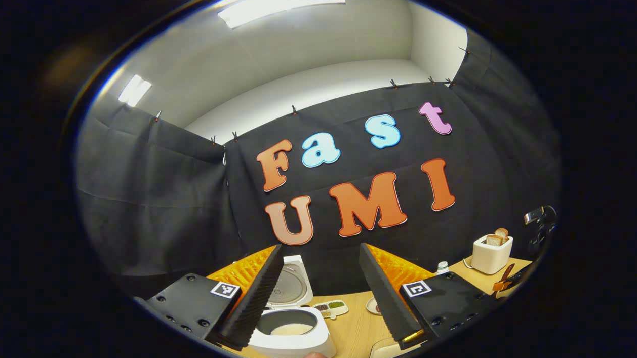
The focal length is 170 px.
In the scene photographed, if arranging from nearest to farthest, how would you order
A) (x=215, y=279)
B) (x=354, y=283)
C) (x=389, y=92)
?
(x=215, y=279) → (x=354, y=283) → (x=389, y=92)

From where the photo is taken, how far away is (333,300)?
54.7 cm

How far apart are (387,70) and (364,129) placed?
121.7cm

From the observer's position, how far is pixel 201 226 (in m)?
0.73

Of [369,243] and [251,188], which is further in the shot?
[251,188]

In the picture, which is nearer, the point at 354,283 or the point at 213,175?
the point at 354,283

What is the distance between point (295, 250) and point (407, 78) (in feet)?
6.56

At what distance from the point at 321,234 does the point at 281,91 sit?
162.0 centimetres

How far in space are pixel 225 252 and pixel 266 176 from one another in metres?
0.65

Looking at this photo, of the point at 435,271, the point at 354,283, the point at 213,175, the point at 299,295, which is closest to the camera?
the point at 299,295

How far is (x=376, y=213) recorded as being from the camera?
738 millimetres

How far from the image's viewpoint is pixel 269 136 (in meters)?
1.12

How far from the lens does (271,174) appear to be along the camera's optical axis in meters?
1.04

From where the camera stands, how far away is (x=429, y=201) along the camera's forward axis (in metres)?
0.63

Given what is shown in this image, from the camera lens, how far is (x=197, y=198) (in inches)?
30.95

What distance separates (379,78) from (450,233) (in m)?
1.67

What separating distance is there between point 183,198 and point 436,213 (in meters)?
1.34

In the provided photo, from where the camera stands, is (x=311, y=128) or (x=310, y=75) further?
(x=310, y=75)

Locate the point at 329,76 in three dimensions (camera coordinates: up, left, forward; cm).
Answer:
(127.3, -11.6, 143.1)

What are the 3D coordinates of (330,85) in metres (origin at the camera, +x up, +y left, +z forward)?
(1.076, -0.119, 1.393)

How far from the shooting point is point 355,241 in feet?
2.47

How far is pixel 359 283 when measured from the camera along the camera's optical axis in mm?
692

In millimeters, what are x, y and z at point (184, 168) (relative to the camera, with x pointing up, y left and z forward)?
(76, 842, 756)
